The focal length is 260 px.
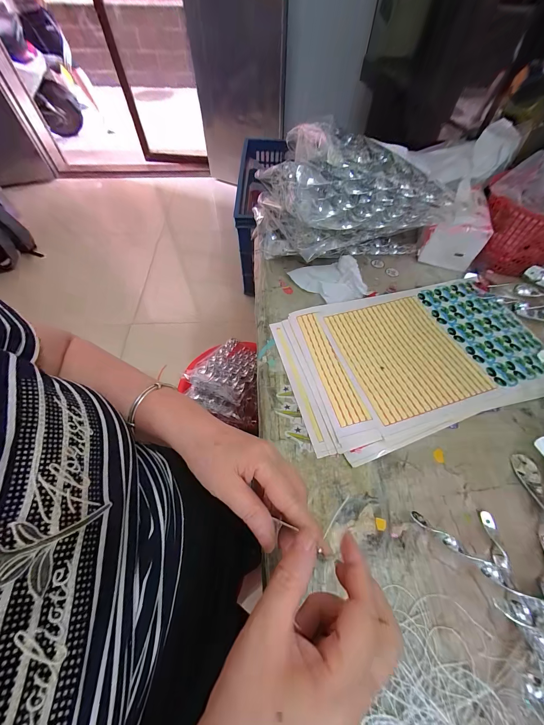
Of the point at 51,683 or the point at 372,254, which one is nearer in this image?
the point at 51,683

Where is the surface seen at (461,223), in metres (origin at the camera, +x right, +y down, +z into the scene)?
(0.345, -0.254, 0.472)

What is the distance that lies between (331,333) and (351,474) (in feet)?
0.68

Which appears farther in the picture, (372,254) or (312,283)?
(372,254)

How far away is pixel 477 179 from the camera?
59.5cm

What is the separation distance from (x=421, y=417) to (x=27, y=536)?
378 mm

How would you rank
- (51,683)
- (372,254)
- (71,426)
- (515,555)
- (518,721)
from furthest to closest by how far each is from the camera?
(372,254)
(515,555)
(518,721)
(71,426)
(51,683)

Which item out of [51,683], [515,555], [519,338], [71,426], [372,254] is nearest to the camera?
[51,683]

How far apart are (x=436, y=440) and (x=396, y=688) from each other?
9.06 inches

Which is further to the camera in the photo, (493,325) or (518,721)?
(493,325)

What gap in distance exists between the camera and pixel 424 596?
0.817ft

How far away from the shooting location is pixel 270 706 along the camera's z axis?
0.13m

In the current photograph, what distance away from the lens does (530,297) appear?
1.540 ft

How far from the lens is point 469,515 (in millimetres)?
286

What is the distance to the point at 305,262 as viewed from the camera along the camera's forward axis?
0.52m

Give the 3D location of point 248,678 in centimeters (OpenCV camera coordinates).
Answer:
(-1.2, 16.4, 13.5)

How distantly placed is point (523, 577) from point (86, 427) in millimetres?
423

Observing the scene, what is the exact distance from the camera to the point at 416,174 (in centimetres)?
47.8

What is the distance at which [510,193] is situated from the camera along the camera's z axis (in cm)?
43.8

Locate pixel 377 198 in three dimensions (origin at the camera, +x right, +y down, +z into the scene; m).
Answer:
(0.188, -0.292, 0.461)

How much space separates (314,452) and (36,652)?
0.26m

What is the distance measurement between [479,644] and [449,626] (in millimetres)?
25

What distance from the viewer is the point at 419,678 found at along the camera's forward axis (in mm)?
219
